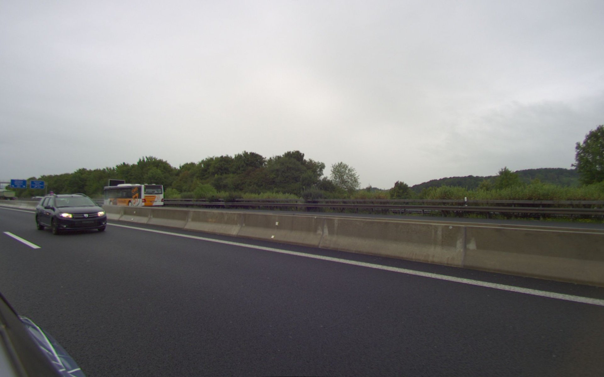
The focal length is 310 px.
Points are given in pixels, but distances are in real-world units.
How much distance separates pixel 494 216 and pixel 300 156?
56.5 meters

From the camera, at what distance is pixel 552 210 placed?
17323 millimetres

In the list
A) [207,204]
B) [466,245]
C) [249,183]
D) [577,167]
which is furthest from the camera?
[249,183]

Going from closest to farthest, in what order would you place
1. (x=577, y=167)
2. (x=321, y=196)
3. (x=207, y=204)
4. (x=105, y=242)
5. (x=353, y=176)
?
1. (x=105, y=242)
2. (x=321, y=196)
3. (x=207, y=204)
4. (x=577, y=167)
5. (x=353, y=176)

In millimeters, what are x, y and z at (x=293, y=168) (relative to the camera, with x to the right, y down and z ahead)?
(-969, -4023, 68411)

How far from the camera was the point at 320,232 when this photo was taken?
28.0 feet

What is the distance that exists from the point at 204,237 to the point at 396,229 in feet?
21.9

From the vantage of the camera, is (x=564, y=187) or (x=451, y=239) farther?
(x=564, y=187)

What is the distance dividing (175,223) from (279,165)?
56.1m

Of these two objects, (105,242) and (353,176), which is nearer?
(105,242)

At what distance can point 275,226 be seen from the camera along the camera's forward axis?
31.9ft

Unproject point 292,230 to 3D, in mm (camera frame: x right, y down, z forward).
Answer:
(-137, 1236, 9221)

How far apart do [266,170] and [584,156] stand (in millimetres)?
52742

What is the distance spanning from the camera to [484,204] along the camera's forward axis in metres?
20.7

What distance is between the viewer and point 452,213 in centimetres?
2185

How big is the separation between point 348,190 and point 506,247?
230ft

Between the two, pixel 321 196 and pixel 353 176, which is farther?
pixel 353 176

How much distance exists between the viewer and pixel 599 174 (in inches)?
1550

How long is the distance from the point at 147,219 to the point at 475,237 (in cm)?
1438

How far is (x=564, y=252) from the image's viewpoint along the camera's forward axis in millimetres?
5238

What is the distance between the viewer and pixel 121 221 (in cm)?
1714

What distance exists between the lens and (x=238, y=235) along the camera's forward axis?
10678mm

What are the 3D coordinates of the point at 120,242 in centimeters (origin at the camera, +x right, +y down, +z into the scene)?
(-558, 169, 994)
